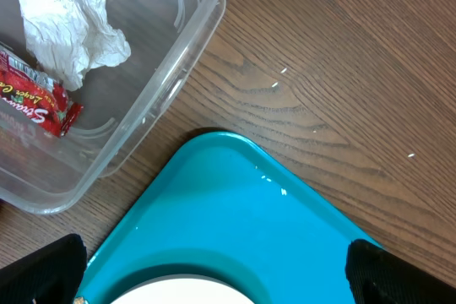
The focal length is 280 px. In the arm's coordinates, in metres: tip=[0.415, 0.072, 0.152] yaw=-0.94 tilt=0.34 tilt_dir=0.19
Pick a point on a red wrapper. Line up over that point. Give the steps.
Red wrapper: pixel (24, 85)
Going straight down, the gripper lands at: (189, 165)
Gap right in the image ≈ -0.117 m
Gap up in the image ≈ 0.065 m
Image right, in the arm's axes = (cos(yaw), sin(yaw)) = (cos(-0.94), sin(-0.94)) = (0.590, -0.808)
Image up, in the arm's axes = (-sin(yaw), cos(yaw)) = (0.808, 0.590)
Move = gap right × image right + gap up × image up = -0.117 × (0.590, -0.808) + 0.065 × (0.808, 0.590) = (-0.017, 0.133) m
New position = tip + move = (0.415, 0.072) + (-0.017, 0.133) = (0.398, 0.205) m
Distance to move = √((-0.017)² + 0.133²) = 0.134 m
Lined up before the move (within 0.02 m)? 0.134 ≥ 0.02, so no
